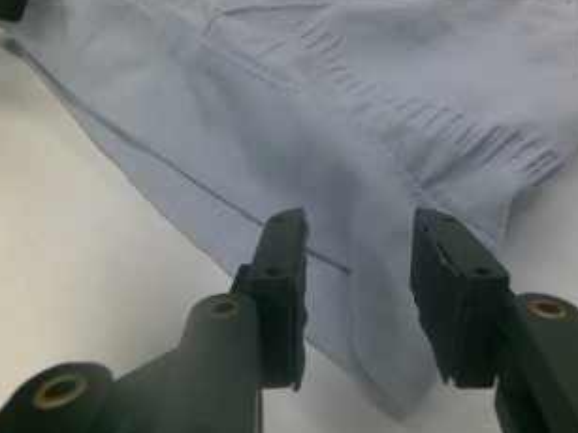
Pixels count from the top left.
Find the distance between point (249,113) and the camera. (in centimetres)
17.3 cm

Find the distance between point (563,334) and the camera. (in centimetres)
5.9 cm

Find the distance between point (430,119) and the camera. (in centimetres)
15.4 cm

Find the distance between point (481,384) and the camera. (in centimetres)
7.4 cm

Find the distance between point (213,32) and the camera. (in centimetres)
19.3 cm

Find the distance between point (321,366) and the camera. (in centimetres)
13.3 cm

